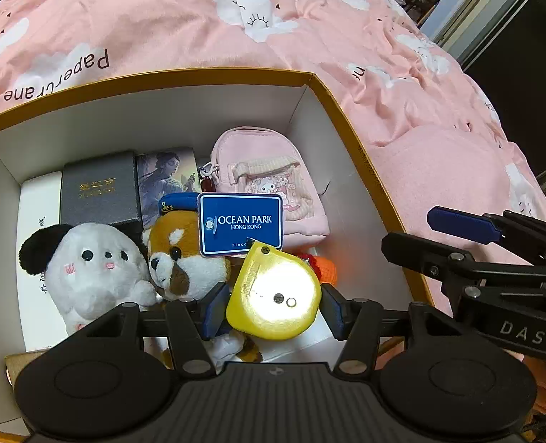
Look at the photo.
nearer to lens (the yellow tape measure at (275, 294) / the box at (349, 130)): The yellow tape measure.
estimated 3D distance, the box at (349, 130) to the yellow tape measure at (275, 294): 13.1 cm.
distance from camera to the blue tag at (240, 223): 16.7 cm.
the surface at (72, 103) depth (from camera): 14.0 cm.
